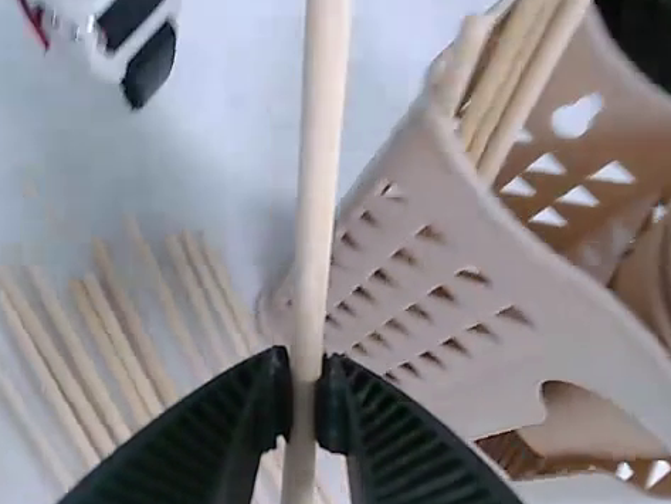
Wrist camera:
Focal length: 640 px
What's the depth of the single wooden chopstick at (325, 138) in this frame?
roughly 4.6 inches
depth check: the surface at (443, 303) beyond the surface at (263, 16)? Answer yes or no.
no
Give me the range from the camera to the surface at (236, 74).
roughly 13.6 inches
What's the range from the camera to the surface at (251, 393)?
roughly 4.5 inches
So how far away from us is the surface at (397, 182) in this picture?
roughly 7.2 inches
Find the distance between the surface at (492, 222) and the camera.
roughly 6.6 inches
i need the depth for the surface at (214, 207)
roughly 12.3 inches
